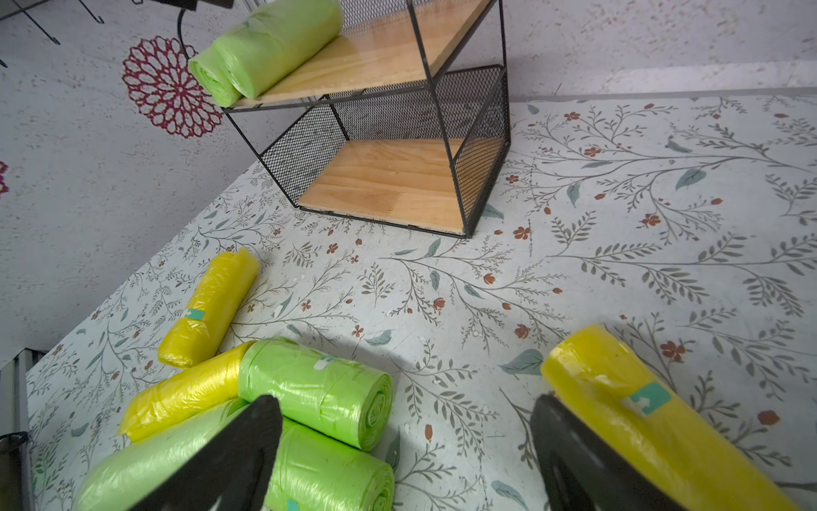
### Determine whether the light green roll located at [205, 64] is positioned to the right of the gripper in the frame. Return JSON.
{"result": false}

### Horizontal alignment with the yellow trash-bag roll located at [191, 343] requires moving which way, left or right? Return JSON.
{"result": "left"}

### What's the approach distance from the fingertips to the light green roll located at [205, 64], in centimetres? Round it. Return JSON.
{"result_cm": 29}

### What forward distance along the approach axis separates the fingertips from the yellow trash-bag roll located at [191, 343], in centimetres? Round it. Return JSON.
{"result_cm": 17}

